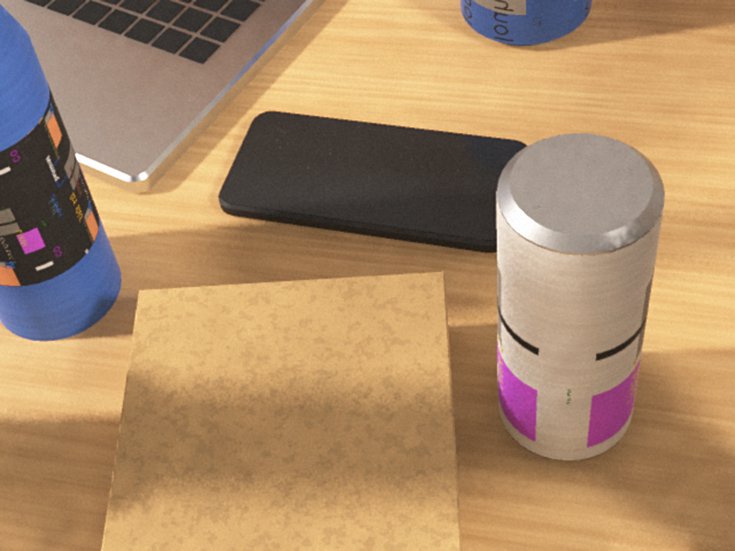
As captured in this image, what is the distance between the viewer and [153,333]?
483 millimetres

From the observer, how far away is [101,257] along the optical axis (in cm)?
52.5

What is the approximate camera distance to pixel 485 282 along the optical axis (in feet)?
1.751

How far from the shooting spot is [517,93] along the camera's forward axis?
0.609m

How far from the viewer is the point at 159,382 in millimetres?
467

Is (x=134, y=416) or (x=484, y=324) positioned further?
(x=484, y=324)

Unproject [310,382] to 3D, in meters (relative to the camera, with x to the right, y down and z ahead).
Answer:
(-0.022, 0.041, 0.461)

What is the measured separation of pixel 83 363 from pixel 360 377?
13.9cm

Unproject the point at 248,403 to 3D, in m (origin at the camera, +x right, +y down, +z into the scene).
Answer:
(-0.046, 0.049, 0.457)

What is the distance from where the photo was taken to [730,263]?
52.9cm

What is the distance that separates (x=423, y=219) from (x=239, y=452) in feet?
0.519

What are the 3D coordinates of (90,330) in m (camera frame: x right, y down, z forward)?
(-0.125, 0.025, 0.536)

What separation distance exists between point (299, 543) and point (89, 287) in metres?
0.169

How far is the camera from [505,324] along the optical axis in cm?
42.7

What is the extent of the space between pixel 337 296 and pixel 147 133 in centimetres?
16.8

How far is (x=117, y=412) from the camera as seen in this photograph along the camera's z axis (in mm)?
507

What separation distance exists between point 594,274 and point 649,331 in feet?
0.460

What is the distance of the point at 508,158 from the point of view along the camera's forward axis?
0.569m

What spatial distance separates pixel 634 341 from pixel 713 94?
8.68 inches
